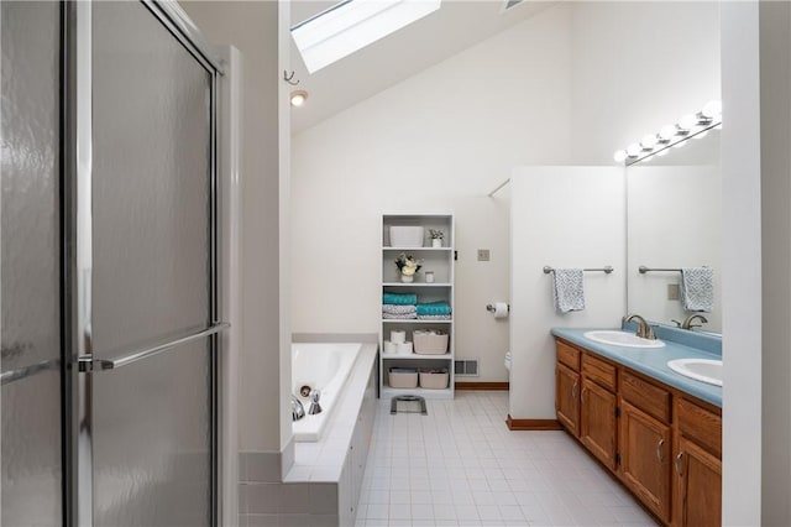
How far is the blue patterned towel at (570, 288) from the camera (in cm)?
302.7
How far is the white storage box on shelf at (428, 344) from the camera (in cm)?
374.6
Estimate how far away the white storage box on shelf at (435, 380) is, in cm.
380.3
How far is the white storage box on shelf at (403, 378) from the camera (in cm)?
380.7
